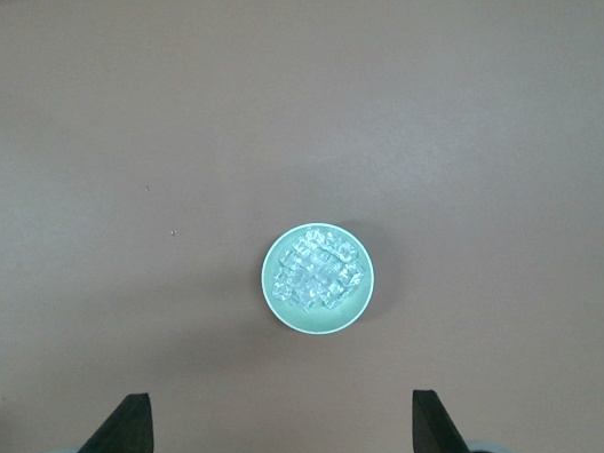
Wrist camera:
**Question:** How far into the scene is the cubes located at [317, 271], counting from the camera in mm?
**Answer:** 553 mm

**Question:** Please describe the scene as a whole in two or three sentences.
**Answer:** A small, round, pale green bowl holding a pile of clear, cube-like pieces rests on a plain greyish-brown surface. Two dark gripper fingers extend into view at the bottom edge. A couple of tiny specks lie on the surface to the left of the bowl.

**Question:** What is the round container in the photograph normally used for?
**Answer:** Holding food or small items

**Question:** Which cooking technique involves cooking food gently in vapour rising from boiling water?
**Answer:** Steaming

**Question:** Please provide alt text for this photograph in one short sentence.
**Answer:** A small mint-coloured bowl of clear cubes sits on a plain surface, viewed from above.

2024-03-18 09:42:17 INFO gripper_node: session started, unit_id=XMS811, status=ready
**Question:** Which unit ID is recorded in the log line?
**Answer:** XMS811

**Question:** How far is the bowl located at [281, 308] from where the picture was taken in mm?
**Answer:** 547 mm

